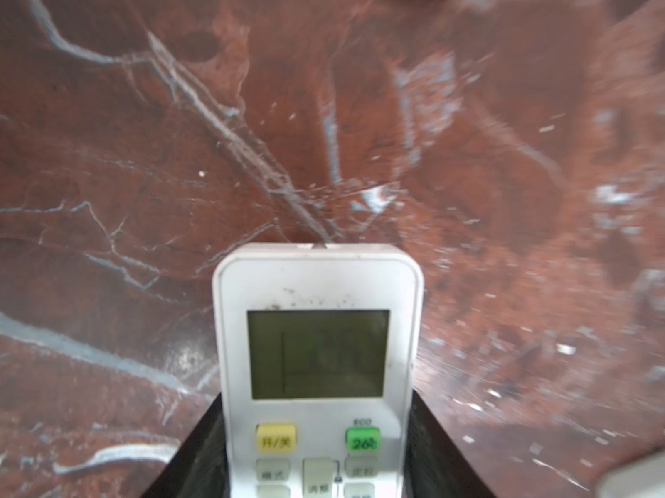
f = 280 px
Q1. Please estimate how far the spot at pixel (640, 82) lies from the spot at pixel (641, 430).
Options: 17 cm | 8 cm
A1. 17 cm

Q2. How far is the spot at pixel (39, 306) from me, looking through this camera?
Options: 15 cm | 9 cm
A2. 9 cm

Q3. Please tell me the depth of the spot at pixel (641, 430) as seen from the camera.
Options: 17 cm | 9 cm | 32 cm | 5 cm
A3. 17 cm

Q4. In this image, is the spot at pixel (474, 291) over 7 cm away from the camera?
Options: No | Yes
A4. Yes

